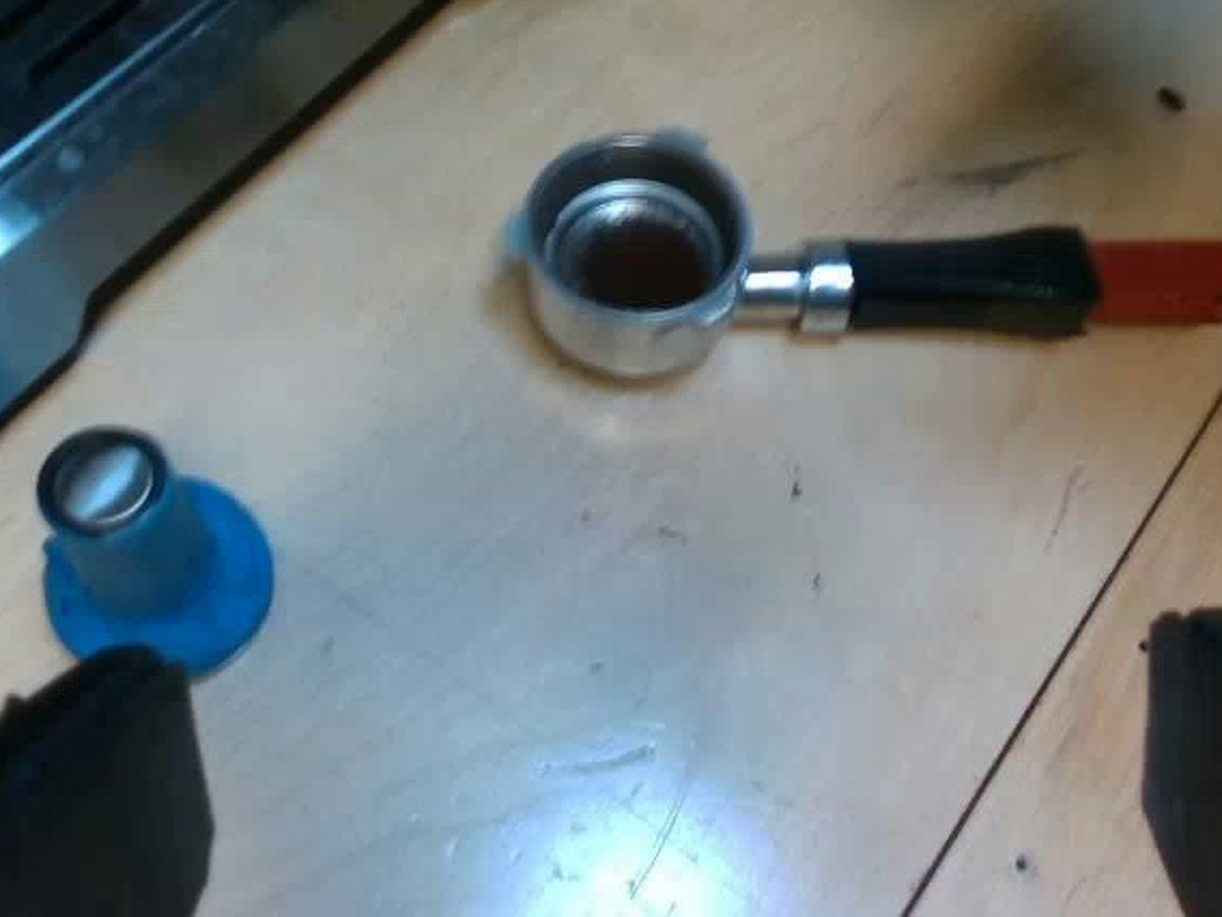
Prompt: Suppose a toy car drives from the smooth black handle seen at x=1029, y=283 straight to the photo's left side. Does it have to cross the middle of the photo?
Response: yes

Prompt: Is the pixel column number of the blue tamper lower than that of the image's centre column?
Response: yes

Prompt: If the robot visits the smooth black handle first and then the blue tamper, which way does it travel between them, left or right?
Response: left

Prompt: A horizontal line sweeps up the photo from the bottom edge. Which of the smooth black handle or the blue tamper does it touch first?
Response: the blue tamper

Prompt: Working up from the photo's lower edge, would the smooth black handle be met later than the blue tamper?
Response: yes

